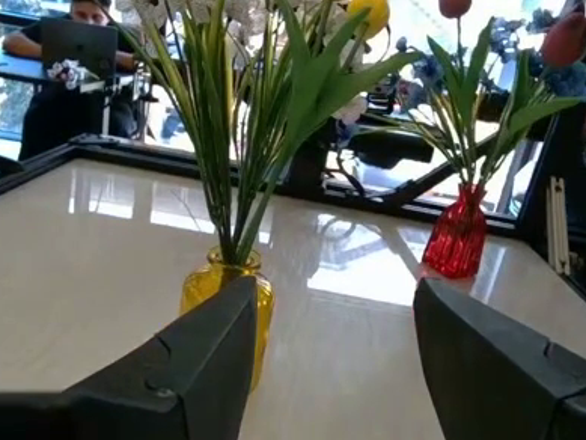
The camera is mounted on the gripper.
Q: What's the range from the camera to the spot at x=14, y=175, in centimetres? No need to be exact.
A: 65
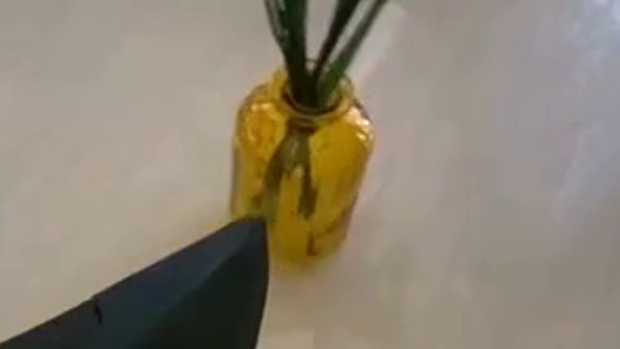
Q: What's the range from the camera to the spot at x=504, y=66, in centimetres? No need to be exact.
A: 47
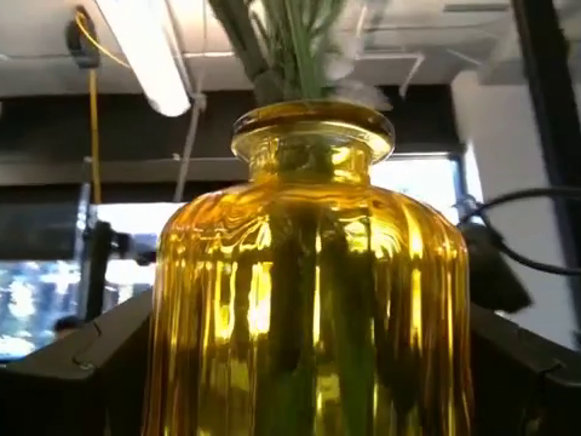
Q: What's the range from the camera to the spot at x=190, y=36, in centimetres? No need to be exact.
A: 248
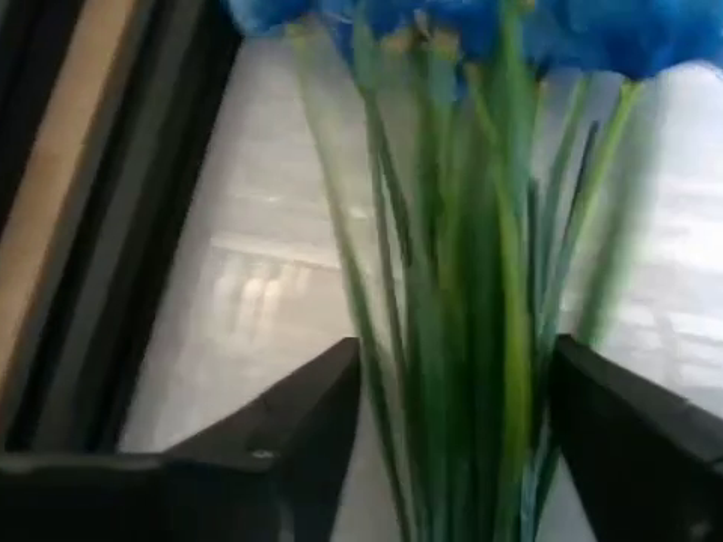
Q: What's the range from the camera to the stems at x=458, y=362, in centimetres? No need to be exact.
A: 10
